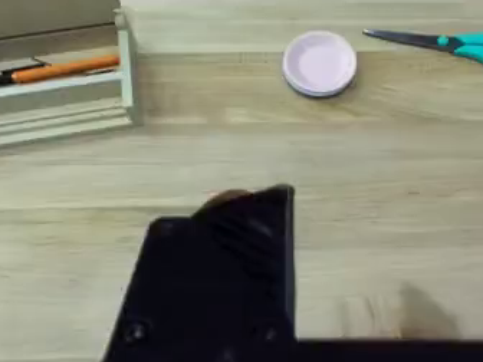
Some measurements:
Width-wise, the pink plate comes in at 0.079 meters.
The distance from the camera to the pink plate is 0.587 meters.
